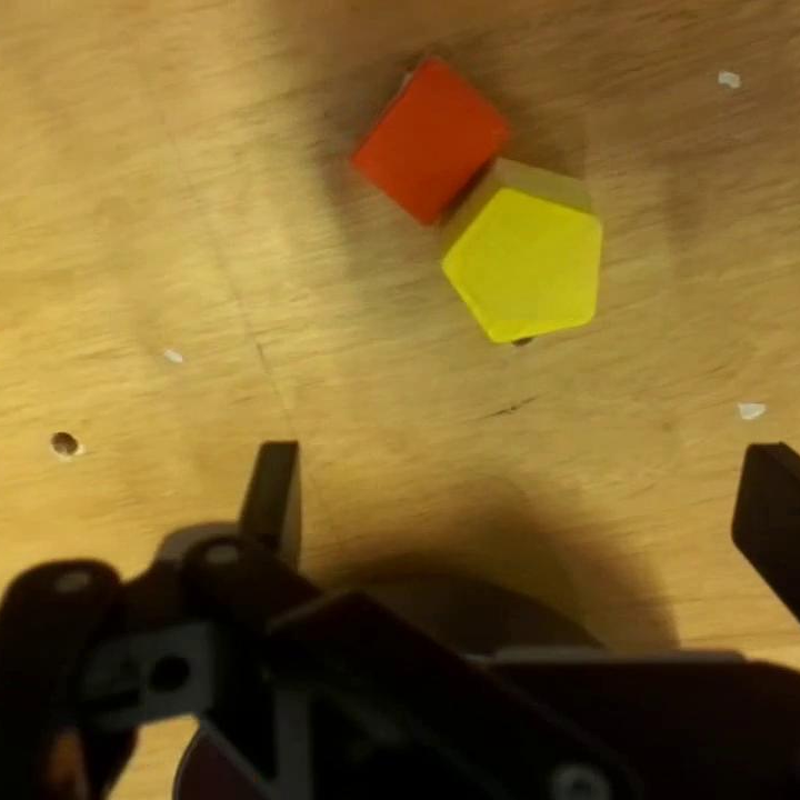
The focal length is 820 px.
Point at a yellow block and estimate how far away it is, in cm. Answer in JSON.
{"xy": [523, 229], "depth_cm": 19.2}
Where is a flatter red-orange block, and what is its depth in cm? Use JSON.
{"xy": [439, 135], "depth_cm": 20.5}
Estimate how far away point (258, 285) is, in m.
0.248
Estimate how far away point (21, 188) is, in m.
0.240
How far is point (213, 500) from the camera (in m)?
0.288
